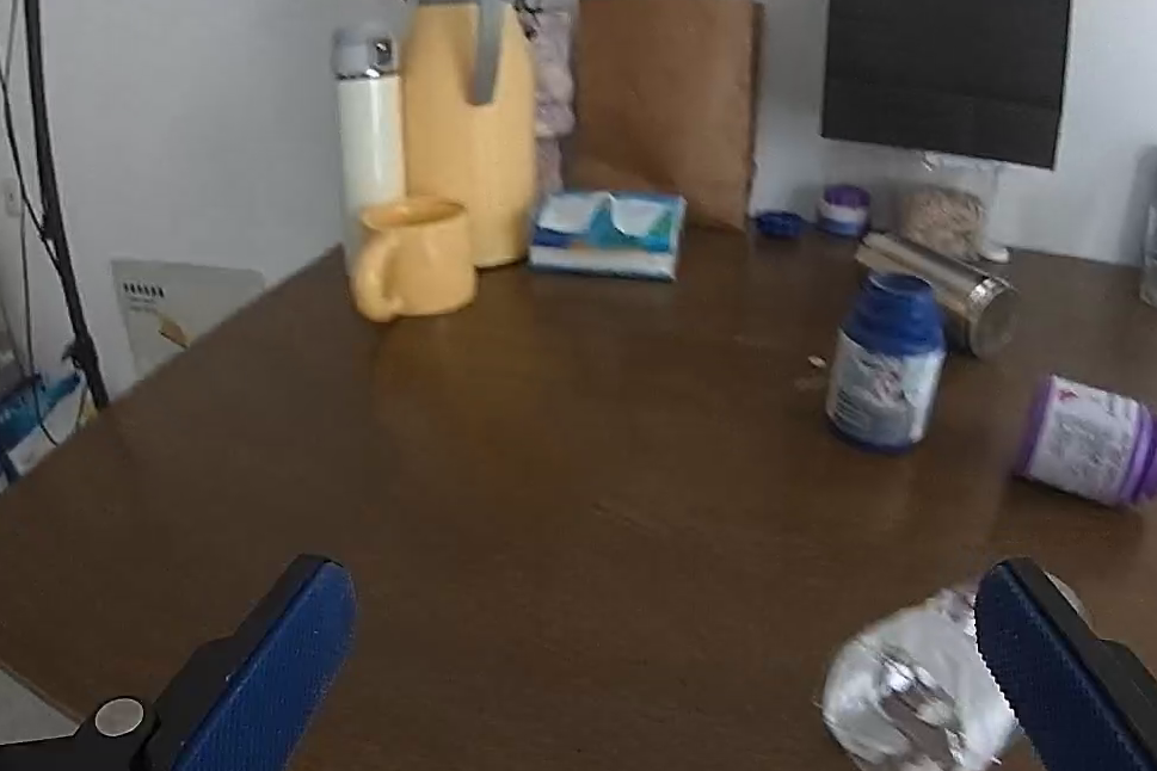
is the yellow mug at column 418, row 258 left or right of the purple bottle at column 1088, row 442 in this picture?
=> left
Is the yellow jug at column 465, row 48 supposed to come closer to the camera or go farther from the camera to get to the purple bottle at column 1088, row 442?
=> closer
Is the purple bottle at column 1088, row 442 to the right of the blue jar at column 890, row 356 or to the left of it, in the image?
=> right
Hey, can you tell me if the blue jar at column 890, row 356 is wider than 1.3 inches? True or false?
=> true
Given that the blue jar at column 890, row 356 won't move, must the yellow jug at column 465, row 48 go left or right to reach it?
=> right
Measured from the yellow mug at column 418, row 258, is the purple bottle at column 1088, row 442 up or down in the camera frame?
=> down
Imagine the robot picked up the purple bottle at column 1088, row 442 and placed it at the yellow mug at column 418, row 258. Would it have moved the object closer to the camera or farther from the camera?
=> farther
To get to the purple bottle at column 1088, row 442, what vertical direction in the photo does the yellow jug at column 465, row 48 need to move in?
=> down
